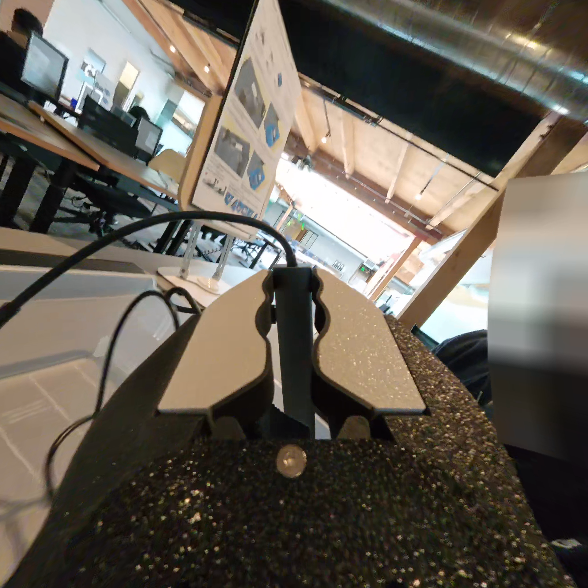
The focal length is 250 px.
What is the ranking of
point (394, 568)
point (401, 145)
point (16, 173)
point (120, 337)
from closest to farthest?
point (394, 568) → point (120, 337) → point (16, 173) → point (401, 145)

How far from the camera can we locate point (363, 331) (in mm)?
85

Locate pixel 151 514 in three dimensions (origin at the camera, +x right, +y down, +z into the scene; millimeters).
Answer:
(-24, 38, 42)

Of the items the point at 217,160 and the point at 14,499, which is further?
the point at 217,160

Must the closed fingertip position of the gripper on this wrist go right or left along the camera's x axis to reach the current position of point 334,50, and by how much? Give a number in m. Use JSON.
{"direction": "right", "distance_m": 0.382}

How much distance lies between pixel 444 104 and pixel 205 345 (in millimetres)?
2940

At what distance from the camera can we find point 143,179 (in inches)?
63.33

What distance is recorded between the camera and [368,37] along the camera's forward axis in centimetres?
225.5

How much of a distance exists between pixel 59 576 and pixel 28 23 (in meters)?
4.397

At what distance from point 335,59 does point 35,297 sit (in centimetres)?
315.0

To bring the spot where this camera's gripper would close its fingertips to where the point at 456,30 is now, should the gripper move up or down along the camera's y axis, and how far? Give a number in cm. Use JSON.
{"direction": "up", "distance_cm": 170.9}

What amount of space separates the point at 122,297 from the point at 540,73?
251.7cm

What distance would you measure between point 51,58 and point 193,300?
250.3 centimetres

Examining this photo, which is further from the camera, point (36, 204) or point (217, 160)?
point (36, 204)

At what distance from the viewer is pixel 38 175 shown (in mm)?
2592

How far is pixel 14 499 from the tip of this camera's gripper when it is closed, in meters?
0.220

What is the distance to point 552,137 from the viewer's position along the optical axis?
1.792 m

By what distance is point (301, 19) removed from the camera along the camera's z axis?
2403mm

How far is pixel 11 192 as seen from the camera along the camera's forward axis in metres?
1.436

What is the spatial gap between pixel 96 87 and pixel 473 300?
22.715 ft

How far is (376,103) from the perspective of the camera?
2265 mm

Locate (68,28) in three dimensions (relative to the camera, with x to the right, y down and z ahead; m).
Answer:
(-4.165, -4.912, 4.561)

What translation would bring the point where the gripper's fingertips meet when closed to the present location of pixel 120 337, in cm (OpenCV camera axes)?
(-20.0, 6.2, 14.2)

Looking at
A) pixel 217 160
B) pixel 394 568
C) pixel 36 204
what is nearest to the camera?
pixel 394 568

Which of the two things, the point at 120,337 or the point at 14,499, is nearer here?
the point at 14,499

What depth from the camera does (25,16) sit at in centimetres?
238.3

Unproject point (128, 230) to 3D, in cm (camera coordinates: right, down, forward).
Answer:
(-8.9, -3.4, 13.3)
